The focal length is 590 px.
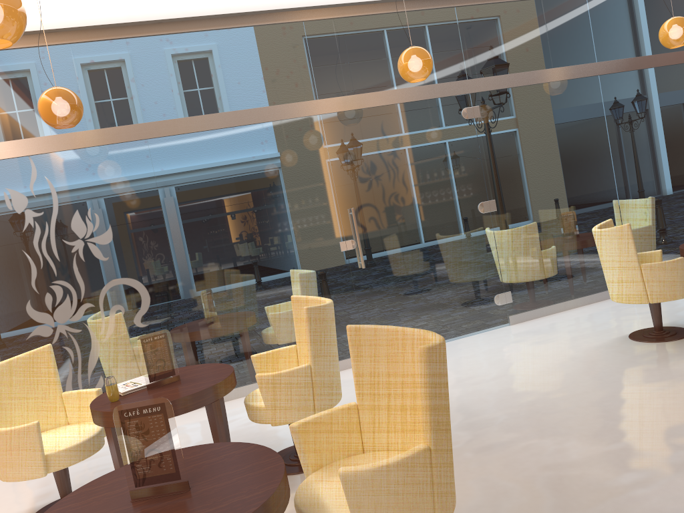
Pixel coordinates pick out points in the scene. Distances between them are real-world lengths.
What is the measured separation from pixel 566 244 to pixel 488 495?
422 cm

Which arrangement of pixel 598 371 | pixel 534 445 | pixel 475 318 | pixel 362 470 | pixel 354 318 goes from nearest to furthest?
pixel 362 470 → pixel 534 445 → pixel 598 371 → pixel 354 318 → pixel 475 318

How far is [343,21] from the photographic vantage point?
5801 mm

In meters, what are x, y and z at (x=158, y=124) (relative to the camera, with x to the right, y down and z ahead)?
(-1.65, -1.19, 5.32)

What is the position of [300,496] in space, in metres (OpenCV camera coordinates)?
(-0.16, 0.94, 2.31)

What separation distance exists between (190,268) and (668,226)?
5464mm

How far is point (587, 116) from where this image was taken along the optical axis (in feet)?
21.7

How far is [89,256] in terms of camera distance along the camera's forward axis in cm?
518

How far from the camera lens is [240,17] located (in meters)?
5.51

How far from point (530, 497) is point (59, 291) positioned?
4135mm

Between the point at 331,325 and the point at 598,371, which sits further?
the point at 598,371

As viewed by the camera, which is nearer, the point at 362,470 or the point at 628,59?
the point at 362,470

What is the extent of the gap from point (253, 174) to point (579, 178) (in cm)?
362

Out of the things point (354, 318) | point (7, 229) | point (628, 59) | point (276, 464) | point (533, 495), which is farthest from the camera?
point (628, 59)

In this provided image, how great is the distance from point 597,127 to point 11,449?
20.7 feet

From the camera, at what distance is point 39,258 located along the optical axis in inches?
200

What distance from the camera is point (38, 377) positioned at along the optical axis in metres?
3.99

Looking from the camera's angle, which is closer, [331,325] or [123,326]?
[331,325]

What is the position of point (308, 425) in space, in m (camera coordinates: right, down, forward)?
(-0.14, 0.72, 2.54)

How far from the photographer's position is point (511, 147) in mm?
6347

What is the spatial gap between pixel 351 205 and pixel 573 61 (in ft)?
10.0

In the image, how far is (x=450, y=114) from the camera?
242 inches

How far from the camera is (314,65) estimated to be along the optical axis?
572 centimetres
